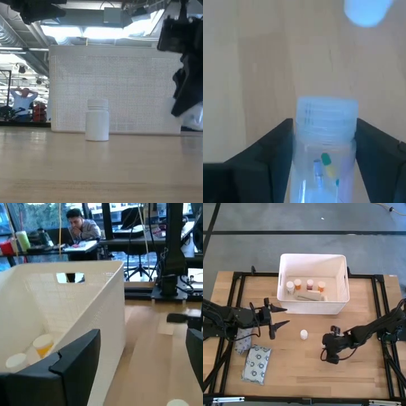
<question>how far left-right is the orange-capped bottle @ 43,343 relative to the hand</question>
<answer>I'd say 0.191m left.</answer>
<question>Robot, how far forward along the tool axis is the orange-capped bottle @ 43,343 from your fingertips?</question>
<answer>0.262m or so.</answer>
